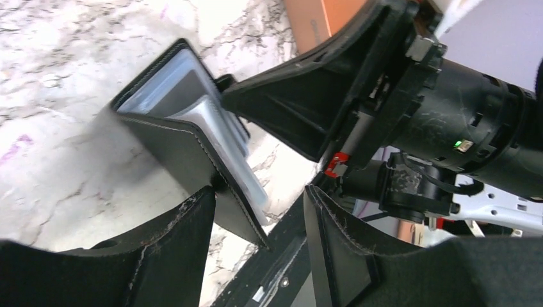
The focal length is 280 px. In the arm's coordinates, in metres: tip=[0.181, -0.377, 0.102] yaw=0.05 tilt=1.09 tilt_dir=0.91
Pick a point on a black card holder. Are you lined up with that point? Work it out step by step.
Black card holder: at (174, 139)
Going straight down, the gripper lands at: (176, 174)
Error right in the image ≈ -0.036 m
Error up in the image ≈ 0.029 m
Image right, in the arm's axes = (cos(yaw), sin(yaw)) = (cos(0.05), sin(0.05)) = (0.999, 0.050)
Image up, in the arm's axes = (-sin(yaw), cos(yaw)) = (-0.050, 0.999)
Move = error right × image right + error up × image up = -0.036 × (0.999, 0.050) + 0.029 × (-0.050, 0.999) = (-0.037, 0.027) m
Goal = tip + move = (0.181, -0.377) + (-0.037, 0.027) = (0.144, -0.350) m
Distance to move = √((-0.037)² + 0.027²) = 0.046 m
Lined up (within 0.02 m)? 0.046 ≥ 0.02, so no
